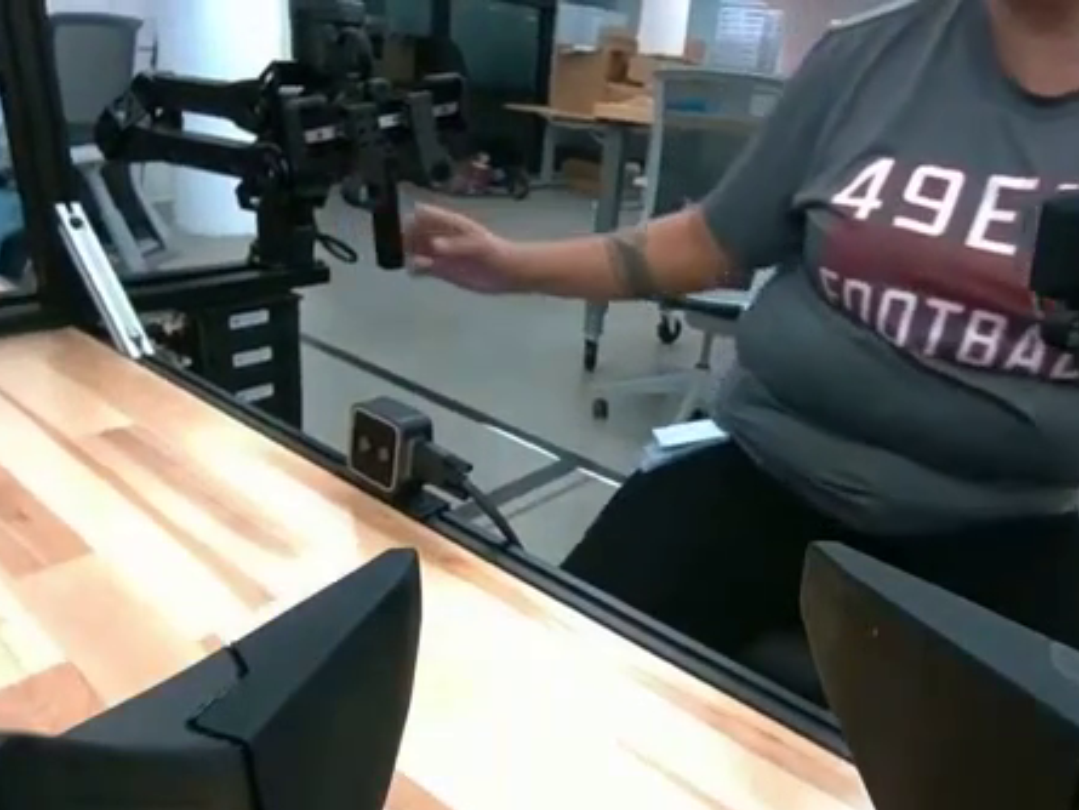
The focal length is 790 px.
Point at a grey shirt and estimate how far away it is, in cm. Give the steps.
Pixel: (905, 403)
Edges: (1005, 73), (1005, 515)
Span in the image = 515 − 73 = 442 px
Physical span ≈ 33.4 cm
Distance from the camera = focal length × physical span ÷ span in the image = 790 × 33.4 ÷ 442 = 59.7 cm
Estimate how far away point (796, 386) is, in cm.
68.0
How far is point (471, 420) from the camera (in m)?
2.830
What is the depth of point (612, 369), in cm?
339.5
